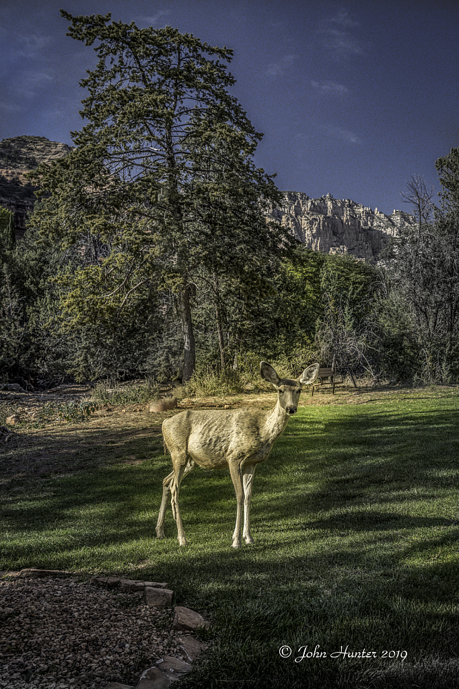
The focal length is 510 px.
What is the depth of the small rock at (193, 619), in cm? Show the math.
Endpoints: (172, 624), (209, 625)
True size ≈ 28.1 cm
Size in pixels = √((209 − 172)² + (625 − 624)²) = 37 px
Distance = focal length × true size / size in pixels = 510 × 28.1 / 37 = 387.3 cm
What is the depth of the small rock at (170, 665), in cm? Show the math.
Endpoints: (153, 666), (192, 668)
True size ≈ 24.7 cm
Size in pixels = √((192 − 153)² + (668 − 666)²) = 39 px
Distance = focal length × true size / size in pixels = 510 × 24.7 / 39 = 323.0 cm
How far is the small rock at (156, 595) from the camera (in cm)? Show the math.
Endpoints: (143, 595), (172, 599)
True size ≈ 24.5 cm
Size in pixels = √((172 − 143)² + (599 − 595)²) = 29 px
Distance = focal length × true size / size in pixels = 510 × 24.5 / 29 = 430.9 cm
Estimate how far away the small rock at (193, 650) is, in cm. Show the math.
Endpoints: (177, 637), (196, 658)
True size ≈ 19.5 cm
Size in pixels = √((196 − 177)² + (658 − 637)²) = 28 px
Distance = focal length × true size / size in pixels = 510 × 19.5 / 28 = 355.2 cm
